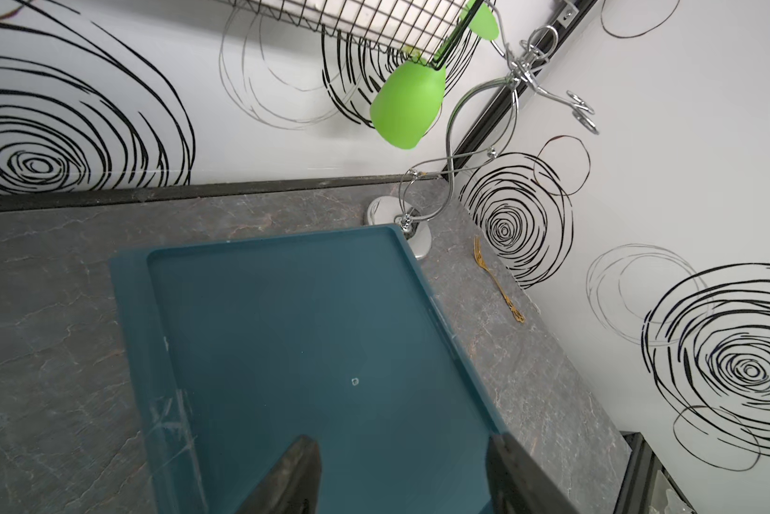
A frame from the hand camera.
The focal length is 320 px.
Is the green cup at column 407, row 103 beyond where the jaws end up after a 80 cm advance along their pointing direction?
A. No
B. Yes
A. No
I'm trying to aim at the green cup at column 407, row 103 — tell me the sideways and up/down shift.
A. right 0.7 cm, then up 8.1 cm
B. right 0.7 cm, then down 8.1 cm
A. right 0.7 cm, then up 8.1 cm
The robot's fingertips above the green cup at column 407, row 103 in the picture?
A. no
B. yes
A. no
